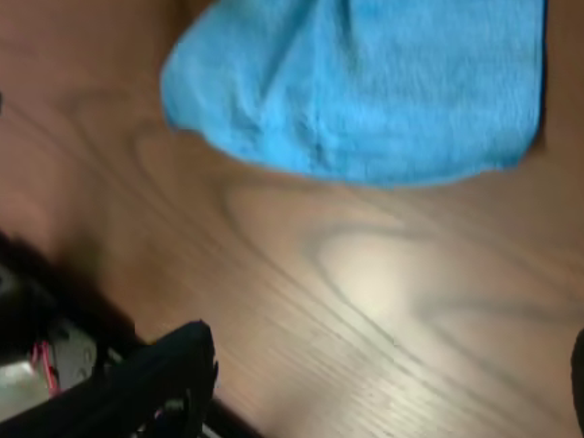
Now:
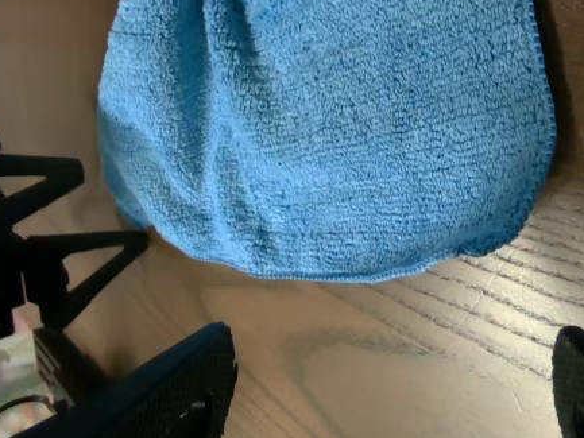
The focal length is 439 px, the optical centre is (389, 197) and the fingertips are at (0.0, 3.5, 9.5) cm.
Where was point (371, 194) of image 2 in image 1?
[416, 137]
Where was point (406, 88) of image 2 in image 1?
[460, 82]
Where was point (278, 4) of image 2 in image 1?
[380, 6]
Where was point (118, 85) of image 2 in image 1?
[235, 13]
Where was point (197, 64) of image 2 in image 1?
[300, 20]
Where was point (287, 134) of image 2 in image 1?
[367, 87]
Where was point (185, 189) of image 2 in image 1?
[249, 104]
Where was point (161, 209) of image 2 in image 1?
[226, 115]
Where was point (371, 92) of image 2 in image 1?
[436, 78]
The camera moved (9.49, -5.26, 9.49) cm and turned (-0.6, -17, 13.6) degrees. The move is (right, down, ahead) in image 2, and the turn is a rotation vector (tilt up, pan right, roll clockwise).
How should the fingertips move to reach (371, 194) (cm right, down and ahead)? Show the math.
Same point in image 1: (416, 137)
Lens distortion: small
Corrected for the turn = (416, 137) rotated by (0.6, 17, -13.6) degrees = (535, 108)
Shift in x = 535 − 371 = 164 px
Pixels from centre = 535 − 389 = 146 px
Depth = (focal length × move right − pixels from centre × move ahead) / shift = (439 × 9.49 − 146 × 9.49) / 164 = (4166.11 − 1385.54) / 164 = 2780.57 / 164 = 17.0 cm
Right of the camera = (x − centre x) × depth / focal length = (371 − 389) × 17.0 / 439 = -0.7 cm
Down from the camera = (y − centre y) × depth / focal length = (194 − 197) × 17.0 / 439 = -0.1 cm
From the fingertips = (right, down, depth) − fingertips = (-0.7, -0.1, 17.0) − (0.0, 3.5, 9.5) = (-0.7, -3.6, 7.5) cm
If I closed now, would that point be between the fingertips? no
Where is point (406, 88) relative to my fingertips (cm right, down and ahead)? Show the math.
Same point in image 1: (460, 82)
Lens distortion: small
Corrected for the turn = (460, 82) rotated by (0.6, 17, -13.6) degrees = (570, 36)
Shift in x = 570 − 406 = 164 px
Pixels from centre = 570 − 389 = 181 px
Depth = (focal length × move right − pixels from centre × move ahead) / shift = (439 × 9.49 − 181 × 9.49) / 164 = (4166.11 − 1717.69) / 164 = 2448.42 / 164 = 14.9 cm
Right of the camera = (x − centre x) × depth / focal length = (406 − 389) × 14.9 / 439 = 0.6 cm
Down from the camera = (y − centre y) × depth / focal length = (88 − 197) × 14.9 / 439 = -3.7 cm
From the fingertips = (right, down, depth) − fingertips = (0.6, -3.7, 14.9) − (0.0, 3.5, 9.5) = (0.6, -7.2, 5.4) cm
If I closed now, would that point be between the fingertips? no
